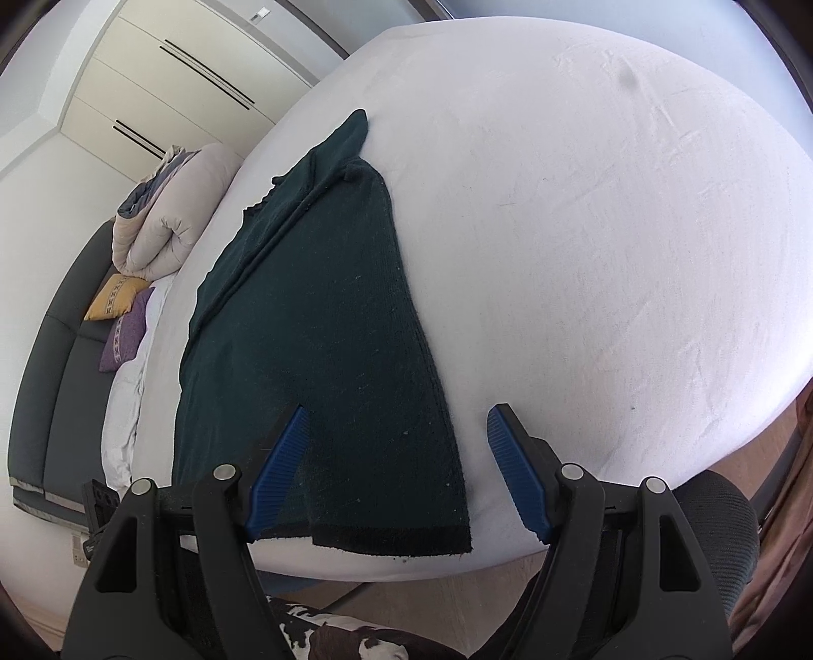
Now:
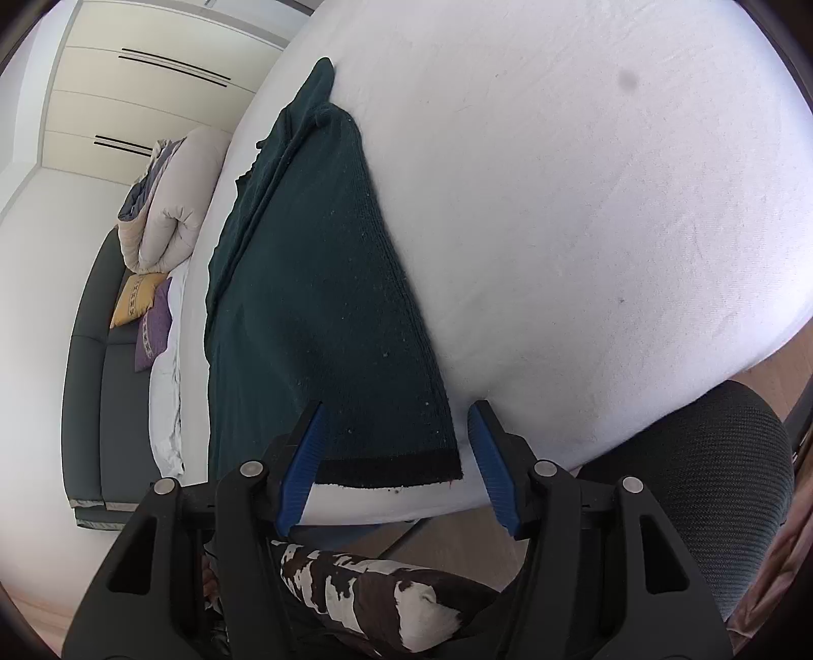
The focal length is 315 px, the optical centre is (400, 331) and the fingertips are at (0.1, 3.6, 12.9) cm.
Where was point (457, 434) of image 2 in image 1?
[469, 513]
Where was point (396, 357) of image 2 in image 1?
[416, 437]
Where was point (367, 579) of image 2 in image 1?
[327, 633]
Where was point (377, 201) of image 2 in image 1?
[406, 278]
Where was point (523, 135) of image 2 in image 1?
[565, 247]
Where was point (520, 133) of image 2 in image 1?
[563, 245]
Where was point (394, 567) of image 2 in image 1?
[356, 624]
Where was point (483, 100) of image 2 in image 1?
[528, 201]
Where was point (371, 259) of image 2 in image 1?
[399, 336]
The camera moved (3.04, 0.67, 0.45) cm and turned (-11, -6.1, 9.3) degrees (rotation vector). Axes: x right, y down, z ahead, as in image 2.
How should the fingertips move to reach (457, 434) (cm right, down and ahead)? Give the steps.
Same point in image 1: (469, 513)
Lens distortion: too large to triangulate
Estimated depth ≈ 12.0 cm
Right of the camera ≈ 2.3 cm
Down from the camera ≈ 4.1 cm
Offset = (right, down, depth) - fingertips = (2.3, 4.1, 12.0) - (0.1, 3.6, 12.9) = (2.2, 0.5, -0.9) cm
Between the fingers? maybe
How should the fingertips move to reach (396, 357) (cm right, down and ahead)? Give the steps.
Same point in image 1: (416, 437)
Lens distortion: small
Corrected for the turn = (416, 437) rotated by (11, 6.1, -9.3) degrees = (460, 368)
Disparity in x = 460 - 396 = 64 px
Pixels from centre = 460 - 400 = 60 px
Depth = (focal length × move right - pixels from centre × move ahead) / disparity = (315 × 3.04 - 60 × 0.45) / 64 = (957.6 - 27) / 64 = 930.6 / 64 = 14.5 cm
Right of the camera = (x - centre x) × depth / focal length = (396 - 400) × 14.5 / 315 = -0.2 cm
Down from the camera = (y - centre y) × depth / focal length = (357 - 331) × 14.5 / 315 = 1.2 cm
Offset = (right, down, depth) - fingertips = (-0.2, 1.2, 14.5) - (0.1, 3.6, 12.9) = (-0.3, -2.4, 1.6) cm
Between the fingers? no
